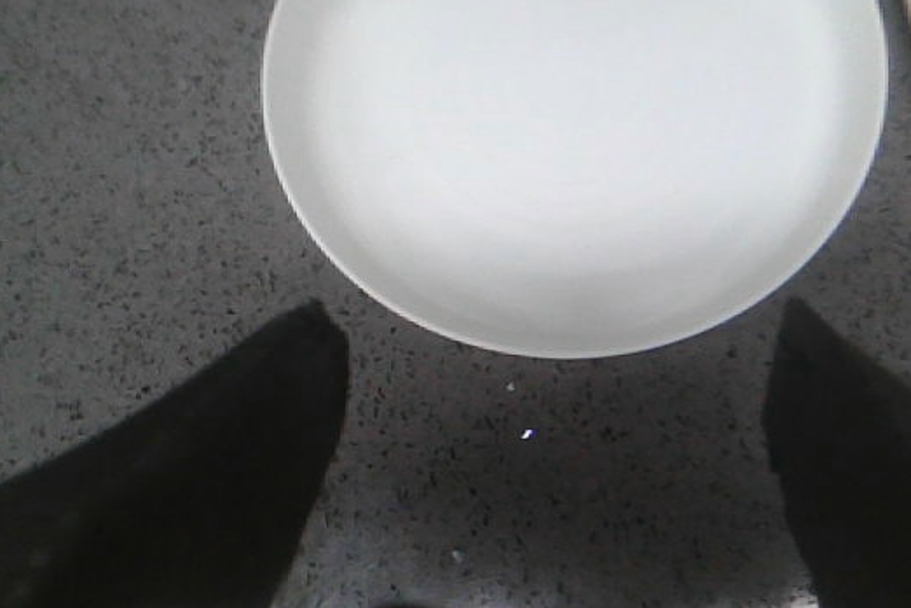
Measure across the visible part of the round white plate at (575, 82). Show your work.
Real size ≈ 18.3 cm
Edges: (262, 82), (887, 82)
Apparent size = 887 − 262 = 625 px
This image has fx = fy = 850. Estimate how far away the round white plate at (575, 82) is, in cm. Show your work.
Depth = focal length × real size / apparent size = 850 × 18.3 / 625 = 24.9 cm
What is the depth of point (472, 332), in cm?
22.8
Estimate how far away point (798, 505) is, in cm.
10.2
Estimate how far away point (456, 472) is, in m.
0.231
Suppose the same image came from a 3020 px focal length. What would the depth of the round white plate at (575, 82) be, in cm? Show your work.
Depth = focal length × real size / apparent size = 3020 × 18.3 / 625 = 88.4 cm
